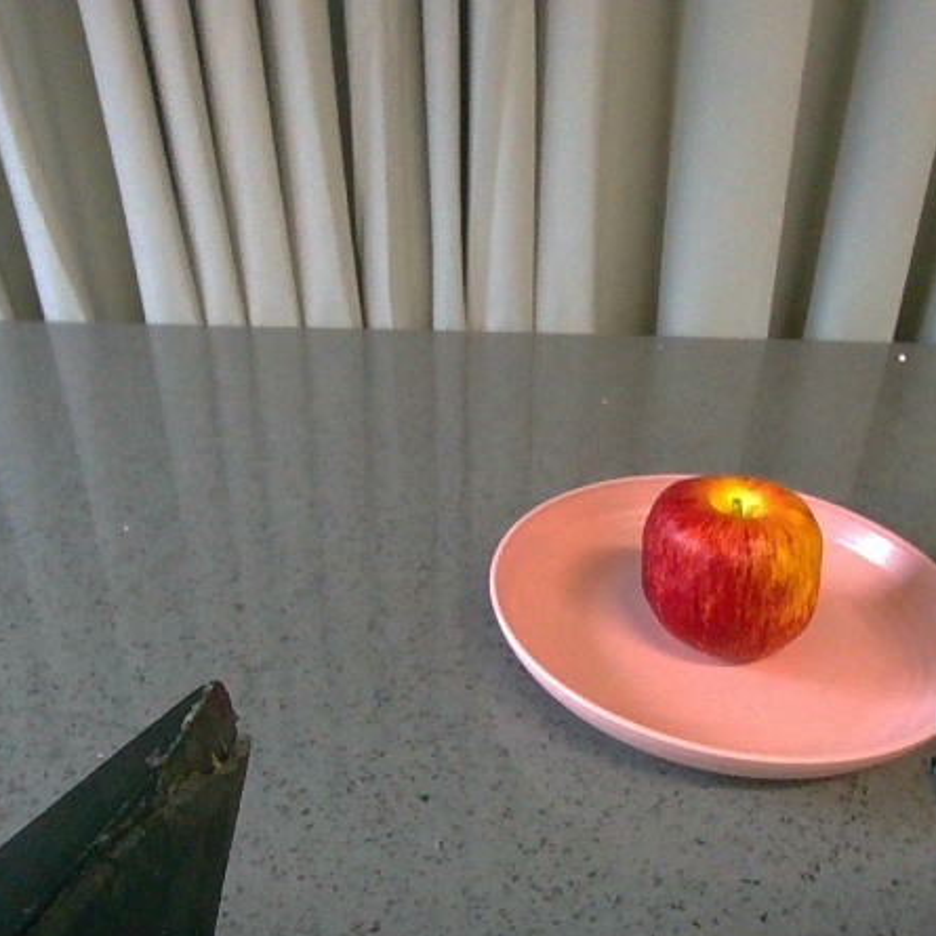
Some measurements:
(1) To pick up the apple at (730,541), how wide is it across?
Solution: Approximately 6.7 cm.
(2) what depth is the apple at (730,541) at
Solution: Approximately 30.6 cm.
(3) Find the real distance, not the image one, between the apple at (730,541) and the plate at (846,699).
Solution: Approximately 7.8 cm.
